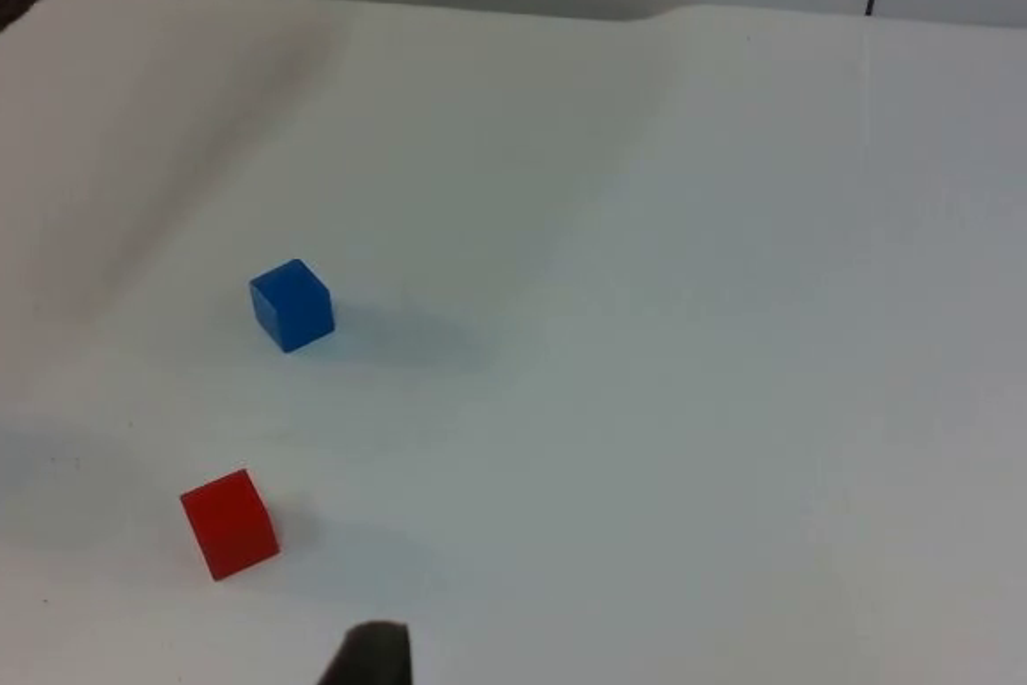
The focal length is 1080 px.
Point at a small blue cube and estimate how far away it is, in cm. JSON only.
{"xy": [291, 302], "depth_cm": 51.7}
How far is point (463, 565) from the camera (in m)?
0.45
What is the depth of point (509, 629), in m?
0.43
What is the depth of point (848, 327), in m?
0.53
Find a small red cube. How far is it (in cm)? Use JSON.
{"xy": [231, 522], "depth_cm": 43.9}
